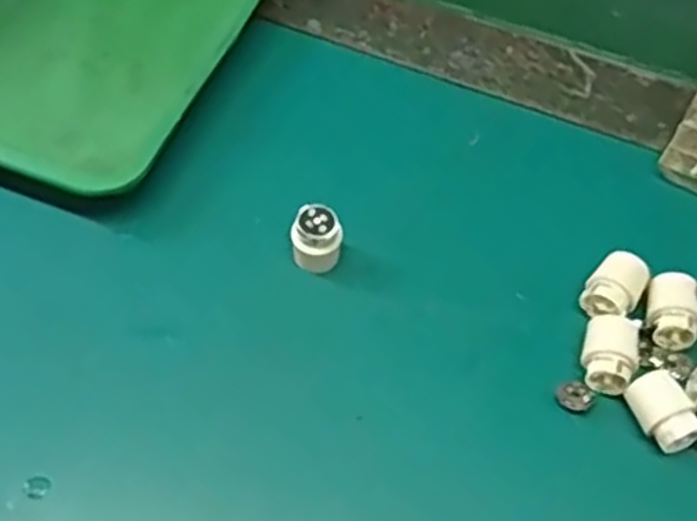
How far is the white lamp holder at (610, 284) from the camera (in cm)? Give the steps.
Endpoints: (583, 284), (648, 284)
Real size ~ 2.7 cm
Size in pixels = 648 - 583 = 65 px
Focal length ~ 850 px
Depth = focal length * real size / size in pixels = 850 * 2.7 / 65 = 35.3 cm
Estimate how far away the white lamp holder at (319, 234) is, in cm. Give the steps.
Endpoints: (317, 203), (317, 274)
Real size ~ 3.1 cm
Size in pixels = 274 - 203 = 71 px
Depth = focal length * real size / size in pixels = 850 * 3.1 / 71 = 37.1 cm
